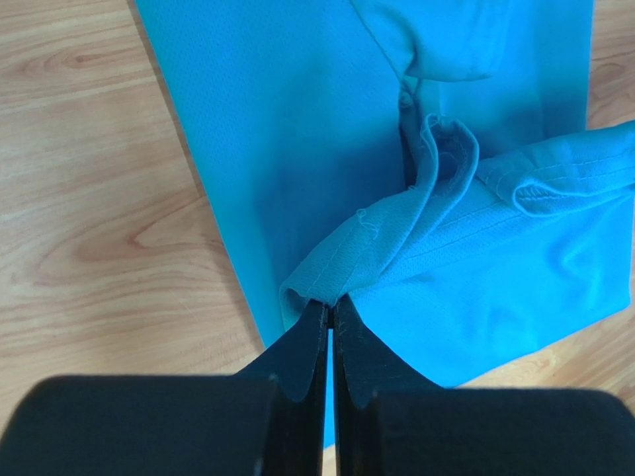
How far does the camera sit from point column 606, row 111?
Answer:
That's 25.6 centimeters.
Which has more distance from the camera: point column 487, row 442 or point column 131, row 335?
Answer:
Point column 131, row 335, I'd say.
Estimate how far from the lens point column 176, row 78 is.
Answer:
I'd say 15.4 centimeters.
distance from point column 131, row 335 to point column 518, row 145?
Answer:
About 21.3 centimeters apart.
